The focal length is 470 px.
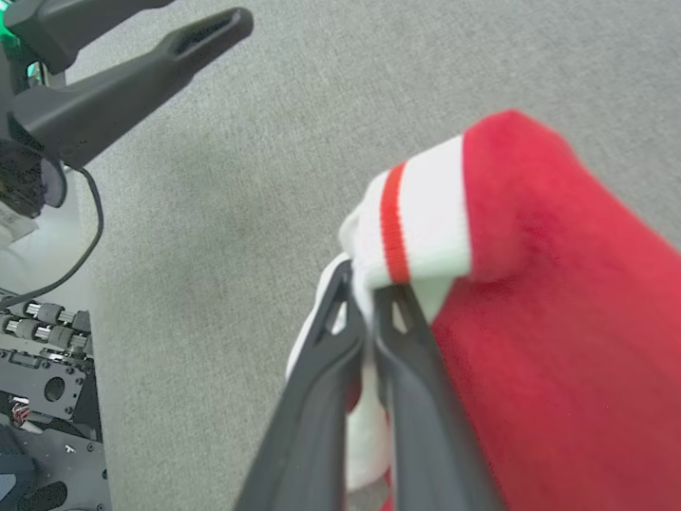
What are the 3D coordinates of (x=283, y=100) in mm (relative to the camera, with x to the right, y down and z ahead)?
(-35, -97, 287)

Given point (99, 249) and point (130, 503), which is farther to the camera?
point (99, 249)

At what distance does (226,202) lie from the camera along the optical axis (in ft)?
0.90

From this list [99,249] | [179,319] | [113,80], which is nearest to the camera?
[113,80]

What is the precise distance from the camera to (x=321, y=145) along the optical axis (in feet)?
0.87

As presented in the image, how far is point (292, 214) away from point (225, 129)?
83mm

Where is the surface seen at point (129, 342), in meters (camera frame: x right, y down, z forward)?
(-0.120, 0.049, 0.267)

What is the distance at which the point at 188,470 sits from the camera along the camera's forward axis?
0.747 feet

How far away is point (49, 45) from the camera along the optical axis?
18.8 cm

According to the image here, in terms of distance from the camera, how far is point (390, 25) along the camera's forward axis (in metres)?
0.29

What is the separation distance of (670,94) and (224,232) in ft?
0.83

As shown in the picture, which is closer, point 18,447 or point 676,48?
point 676,48

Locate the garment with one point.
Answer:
(613,384)

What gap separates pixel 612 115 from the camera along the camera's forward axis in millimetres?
231

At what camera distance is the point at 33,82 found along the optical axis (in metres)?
0.19

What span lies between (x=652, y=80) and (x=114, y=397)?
341 mm

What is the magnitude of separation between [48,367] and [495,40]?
524 mm

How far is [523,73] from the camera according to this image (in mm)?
252
